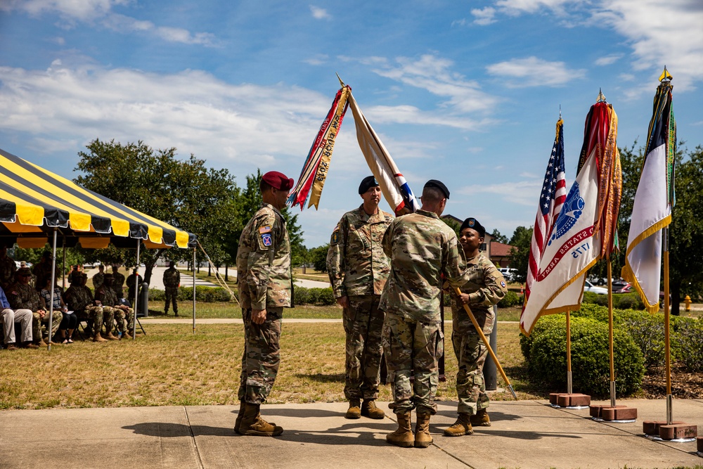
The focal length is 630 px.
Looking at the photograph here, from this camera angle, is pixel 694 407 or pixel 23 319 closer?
pixel 694 407

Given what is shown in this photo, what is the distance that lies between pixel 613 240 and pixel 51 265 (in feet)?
35.1

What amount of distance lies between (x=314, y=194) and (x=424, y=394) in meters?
2.63

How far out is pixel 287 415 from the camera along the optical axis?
650cm

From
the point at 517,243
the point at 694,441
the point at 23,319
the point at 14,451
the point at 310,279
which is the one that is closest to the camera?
the point at 14,451

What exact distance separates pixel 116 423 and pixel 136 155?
24.8 meters

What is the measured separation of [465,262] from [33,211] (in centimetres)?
804

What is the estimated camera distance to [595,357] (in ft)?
25.6

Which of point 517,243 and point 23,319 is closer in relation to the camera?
point 23,319

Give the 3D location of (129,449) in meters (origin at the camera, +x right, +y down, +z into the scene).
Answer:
(-1.72, 1.67, 4.89)

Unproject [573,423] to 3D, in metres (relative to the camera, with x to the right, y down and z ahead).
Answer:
(2.24, 1.90, 6.35)

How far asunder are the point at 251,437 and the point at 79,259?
4450cm

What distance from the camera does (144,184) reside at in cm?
2808

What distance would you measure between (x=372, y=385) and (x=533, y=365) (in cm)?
356

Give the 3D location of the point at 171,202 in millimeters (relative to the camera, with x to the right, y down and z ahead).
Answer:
(-7895, -1421, 27766)

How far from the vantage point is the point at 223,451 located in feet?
16.1

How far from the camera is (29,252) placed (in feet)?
171

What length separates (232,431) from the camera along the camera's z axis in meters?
5.60

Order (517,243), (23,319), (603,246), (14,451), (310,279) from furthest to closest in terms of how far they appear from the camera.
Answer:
1. (310,279)
2. (517,243)
3. (23,319)
4. (603,246)
5. (14,451)

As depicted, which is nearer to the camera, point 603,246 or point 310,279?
point 603,246

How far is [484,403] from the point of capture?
5949mm

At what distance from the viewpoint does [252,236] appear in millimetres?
5426

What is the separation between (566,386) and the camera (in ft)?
27.5
